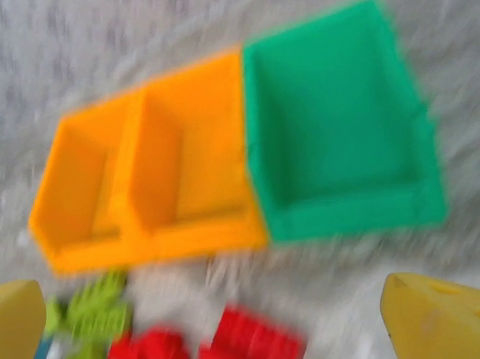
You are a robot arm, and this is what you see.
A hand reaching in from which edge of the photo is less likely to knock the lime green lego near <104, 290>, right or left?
right
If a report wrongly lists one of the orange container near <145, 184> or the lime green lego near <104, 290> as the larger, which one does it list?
the lime green lego
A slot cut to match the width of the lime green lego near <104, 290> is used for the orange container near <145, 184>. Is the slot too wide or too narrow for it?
too narrow
